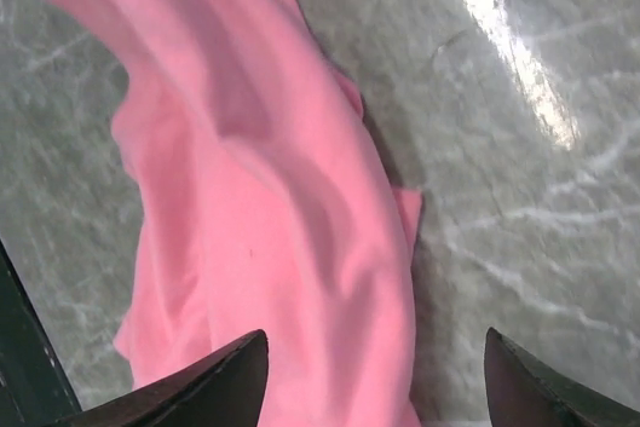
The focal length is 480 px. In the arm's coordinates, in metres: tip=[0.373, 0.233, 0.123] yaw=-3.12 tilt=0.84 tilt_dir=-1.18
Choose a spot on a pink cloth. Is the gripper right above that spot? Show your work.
Pink cloth: at (277, 230)
Going straight down, the gripper lands at: (460, 297)
Offset right in the image ≈ -0.067 m
Offset up in the image ≈ 0.034 m
Image right, in the arm's axes = (cos(yaw), sin(yaw)) = (cos(-3.12), sin(-3.12)) = (-1.000, -0.022)
Image up, in the arm's axes = (-sin(yaw), cos(yaw)) = (0.022, -1.000)
Move = offset right · image right + offset up · image up = -0.067 · (-1.000, -0.022) + 0.034 · (0.022, -1.000) = (0.068, -0.033) m
Target = tip + move = (0.373, 0.233) + (0.068, -0.033) = (0.441, 0.200) m
Distance to move = √(0.068² + (-0.033)²) = 0.076 m
Lined up (within 0.02 m)? 0.076 ≥ 0.02, so no
